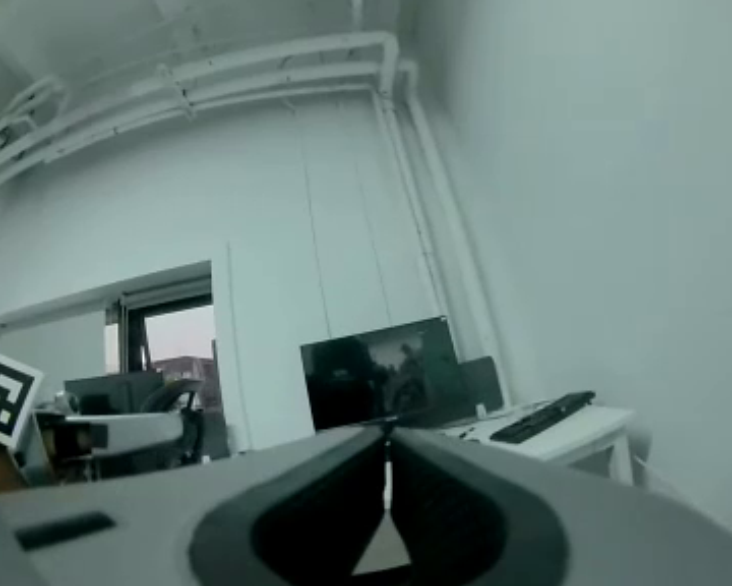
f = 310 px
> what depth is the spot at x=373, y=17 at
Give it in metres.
1.64 metres
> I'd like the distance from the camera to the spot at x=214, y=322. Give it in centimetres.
146 centimetres
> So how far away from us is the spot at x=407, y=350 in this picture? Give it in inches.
48 inches
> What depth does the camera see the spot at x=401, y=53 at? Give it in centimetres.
194 centimetres
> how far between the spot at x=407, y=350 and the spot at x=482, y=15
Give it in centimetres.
162 centimetres
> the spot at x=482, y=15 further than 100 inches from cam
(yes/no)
no
